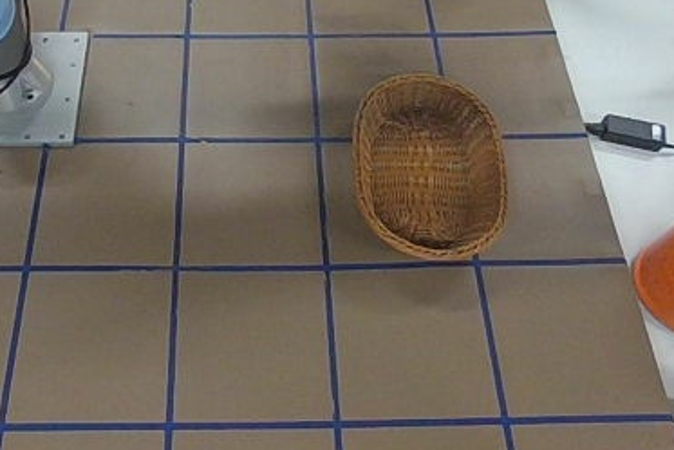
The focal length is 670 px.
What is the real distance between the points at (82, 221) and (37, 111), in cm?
23.3
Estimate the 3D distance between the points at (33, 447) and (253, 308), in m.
0.369
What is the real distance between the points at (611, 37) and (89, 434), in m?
1.265
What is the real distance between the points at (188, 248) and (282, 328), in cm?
19.9
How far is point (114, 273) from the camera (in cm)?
106.0
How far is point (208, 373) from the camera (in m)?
0.981
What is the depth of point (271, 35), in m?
1.301
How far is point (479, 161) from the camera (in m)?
1.108
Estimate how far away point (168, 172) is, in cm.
114.9
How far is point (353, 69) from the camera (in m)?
1.258
